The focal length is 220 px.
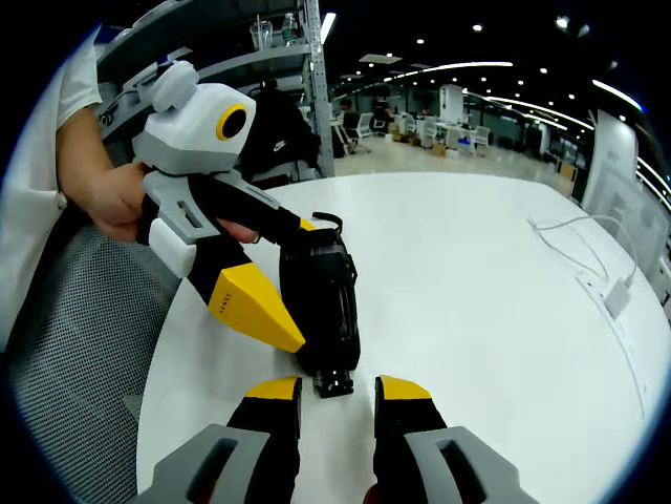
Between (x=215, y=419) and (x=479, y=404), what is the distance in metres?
0.20

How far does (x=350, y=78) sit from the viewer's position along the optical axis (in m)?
3.87

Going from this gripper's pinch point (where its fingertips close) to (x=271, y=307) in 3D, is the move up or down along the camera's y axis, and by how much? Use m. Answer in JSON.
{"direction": "up", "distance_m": 0.044}

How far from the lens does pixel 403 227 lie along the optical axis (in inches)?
12.02

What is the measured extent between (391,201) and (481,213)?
0.17m

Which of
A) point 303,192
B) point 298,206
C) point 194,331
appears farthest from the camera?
point 303,192

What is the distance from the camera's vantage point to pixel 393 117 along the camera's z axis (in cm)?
397.8

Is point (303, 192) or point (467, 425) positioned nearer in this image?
point (467, 425)

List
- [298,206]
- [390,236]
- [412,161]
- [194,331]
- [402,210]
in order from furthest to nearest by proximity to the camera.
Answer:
1. [412,161]
2. [298,206]
3. [402,210]
4. [390,236]
5. [194,331]

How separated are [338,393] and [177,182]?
17.0 centimetres

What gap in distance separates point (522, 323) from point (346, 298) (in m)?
0.19

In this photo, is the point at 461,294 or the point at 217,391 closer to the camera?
the point at 217,391

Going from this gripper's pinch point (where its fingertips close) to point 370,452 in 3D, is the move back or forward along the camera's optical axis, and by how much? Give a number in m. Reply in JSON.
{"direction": "back", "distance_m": 0.019}

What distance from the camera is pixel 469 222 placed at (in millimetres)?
316

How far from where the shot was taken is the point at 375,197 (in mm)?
391

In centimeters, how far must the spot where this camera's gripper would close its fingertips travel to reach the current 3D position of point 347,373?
1.6

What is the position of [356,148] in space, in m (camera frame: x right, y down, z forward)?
(0.345, -2.162, 3.677)

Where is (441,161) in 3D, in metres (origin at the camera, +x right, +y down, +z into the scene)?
(1.622, -1.643, 2.932)

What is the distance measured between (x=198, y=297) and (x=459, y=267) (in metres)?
0.31

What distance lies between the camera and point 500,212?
34.7 centimetres

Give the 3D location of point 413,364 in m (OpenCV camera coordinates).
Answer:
(0.059, 0.077, 0.154)

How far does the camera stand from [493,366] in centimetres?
13.9

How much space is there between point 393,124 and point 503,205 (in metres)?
4.64

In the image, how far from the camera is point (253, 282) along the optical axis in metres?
0.10

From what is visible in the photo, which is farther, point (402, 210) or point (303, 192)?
point (303, 192)

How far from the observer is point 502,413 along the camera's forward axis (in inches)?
4.19

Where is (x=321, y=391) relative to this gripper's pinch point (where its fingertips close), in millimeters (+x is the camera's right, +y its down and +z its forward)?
(-16, 24, 10)
